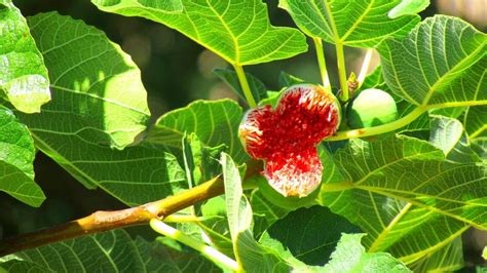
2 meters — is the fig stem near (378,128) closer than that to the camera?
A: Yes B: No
A
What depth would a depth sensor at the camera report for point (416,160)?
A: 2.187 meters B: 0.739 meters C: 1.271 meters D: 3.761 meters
B
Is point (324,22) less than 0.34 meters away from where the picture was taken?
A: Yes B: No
B
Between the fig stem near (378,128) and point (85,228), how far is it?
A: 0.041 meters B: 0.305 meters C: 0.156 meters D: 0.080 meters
C
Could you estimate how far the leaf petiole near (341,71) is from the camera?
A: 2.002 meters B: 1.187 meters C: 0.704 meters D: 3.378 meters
C
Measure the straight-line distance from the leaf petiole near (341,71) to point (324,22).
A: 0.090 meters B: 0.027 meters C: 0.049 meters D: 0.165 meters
B
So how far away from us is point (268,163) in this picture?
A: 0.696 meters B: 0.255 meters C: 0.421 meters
A
